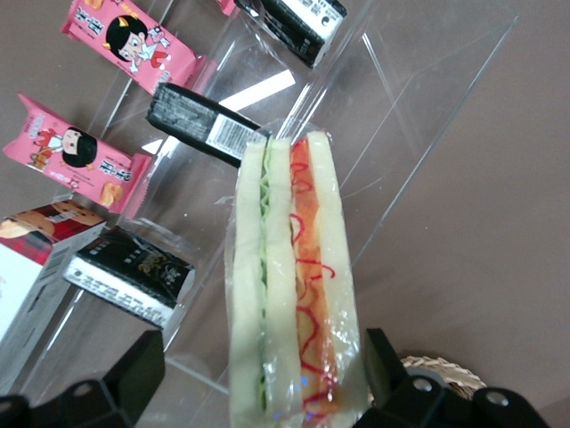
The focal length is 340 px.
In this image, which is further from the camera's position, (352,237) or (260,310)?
(352,237)

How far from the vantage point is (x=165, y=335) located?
0.24 meters

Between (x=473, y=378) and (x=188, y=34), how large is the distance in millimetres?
452

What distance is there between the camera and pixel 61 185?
352 millimetres

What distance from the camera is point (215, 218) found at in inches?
14.13

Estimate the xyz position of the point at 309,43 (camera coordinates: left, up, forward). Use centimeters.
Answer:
(-1.2, 10.4, 20.7)

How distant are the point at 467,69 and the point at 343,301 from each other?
0.31 meters

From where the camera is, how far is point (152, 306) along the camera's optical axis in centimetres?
22.5

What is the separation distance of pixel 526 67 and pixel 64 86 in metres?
0.46

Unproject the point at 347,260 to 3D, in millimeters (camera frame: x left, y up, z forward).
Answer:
(-26, -20, 151)

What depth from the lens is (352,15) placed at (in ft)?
1.08

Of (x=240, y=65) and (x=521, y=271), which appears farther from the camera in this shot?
(x=521, y=271)

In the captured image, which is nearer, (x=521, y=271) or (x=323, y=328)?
(x=323, y=328)

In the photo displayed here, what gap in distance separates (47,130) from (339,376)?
29.5 centimetres

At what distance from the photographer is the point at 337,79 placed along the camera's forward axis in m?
0.34

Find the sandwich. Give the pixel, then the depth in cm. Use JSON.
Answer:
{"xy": [289, 286], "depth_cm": 14.2}

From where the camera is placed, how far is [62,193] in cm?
35.3

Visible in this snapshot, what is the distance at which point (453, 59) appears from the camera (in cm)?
33.6
